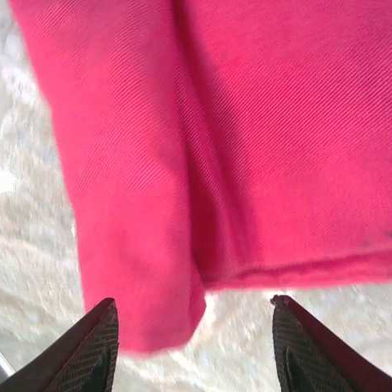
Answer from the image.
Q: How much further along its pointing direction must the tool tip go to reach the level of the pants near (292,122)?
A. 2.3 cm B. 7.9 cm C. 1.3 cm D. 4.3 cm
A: B
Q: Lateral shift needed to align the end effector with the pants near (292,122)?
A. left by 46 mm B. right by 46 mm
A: B
